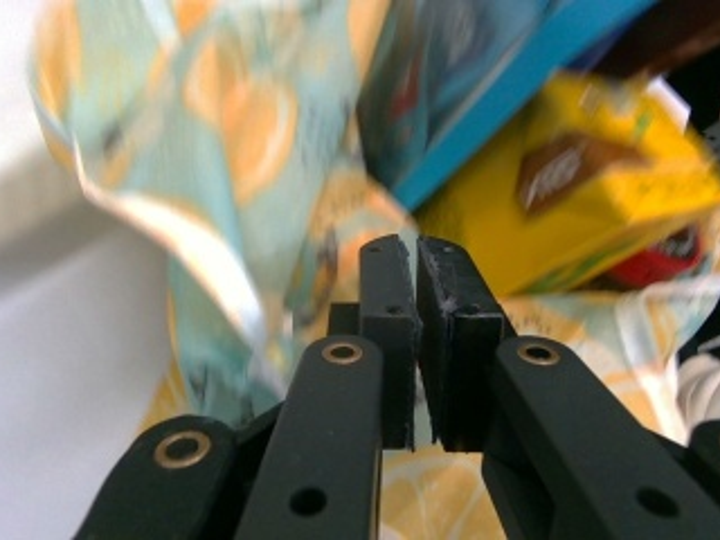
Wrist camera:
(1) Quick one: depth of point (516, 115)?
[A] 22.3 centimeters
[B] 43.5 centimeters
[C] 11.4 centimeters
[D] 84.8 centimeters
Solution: C
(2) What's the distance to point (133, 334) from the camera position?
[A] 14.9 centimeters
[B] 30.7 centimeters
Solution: A
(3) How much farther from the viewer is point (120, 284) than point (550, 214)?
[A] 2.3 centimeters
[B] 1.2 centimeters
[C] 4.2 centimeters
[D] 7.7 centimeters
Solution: C
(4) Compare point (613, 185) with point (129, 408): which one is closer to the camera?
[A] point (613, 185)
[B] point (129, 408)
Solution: A
